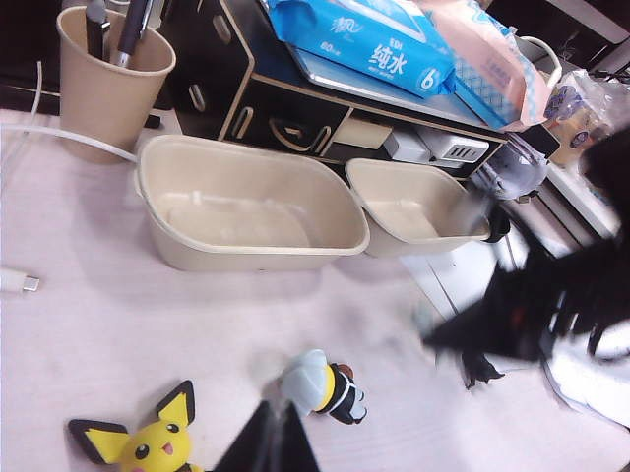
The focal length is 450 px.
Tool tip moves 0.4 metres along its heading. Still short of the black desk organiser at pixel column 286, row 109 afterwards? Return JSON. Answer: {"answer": false}
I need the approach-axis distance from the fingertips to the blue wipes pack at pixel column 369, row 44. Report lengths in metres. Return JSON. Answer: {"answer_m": 0.352}
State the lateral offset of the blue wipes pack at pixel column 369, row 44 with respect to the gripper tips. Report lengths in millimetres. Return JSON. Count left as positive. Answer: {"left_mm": -45}
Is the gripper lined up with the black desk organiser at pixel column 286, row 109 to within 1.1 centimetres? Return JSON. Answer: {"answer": false}
